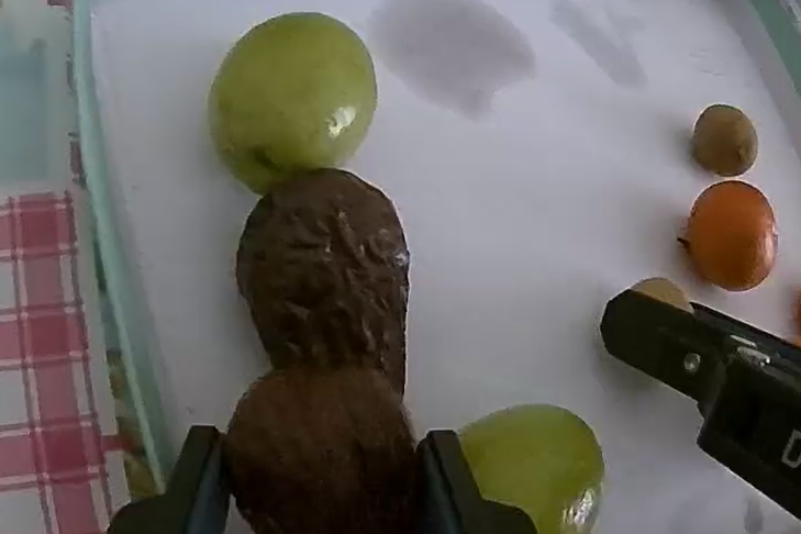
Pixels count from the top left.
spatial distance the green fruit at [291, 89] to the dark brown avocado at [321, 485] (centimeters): 8.4
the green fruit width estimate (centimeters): 4.1
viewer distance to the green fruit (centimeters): 14.4
